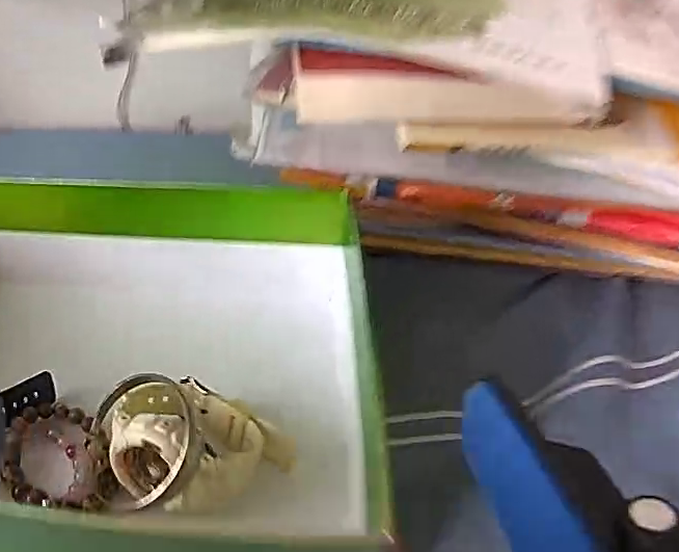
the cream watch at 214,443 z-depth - 0.25m
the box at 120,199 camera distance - 0.32m
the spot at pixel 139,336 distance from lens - 0.32m
